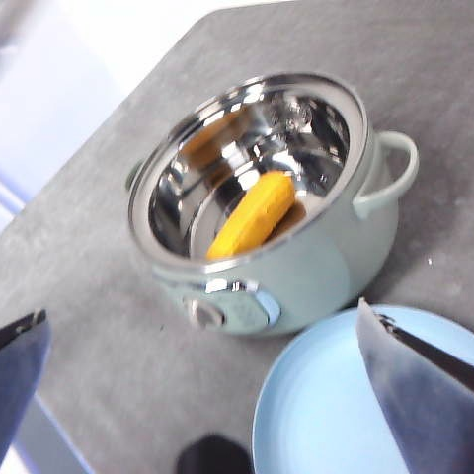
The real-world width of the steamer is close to 23.0 centimeters.
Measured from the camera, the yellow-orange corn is 42.5 centimeters away.
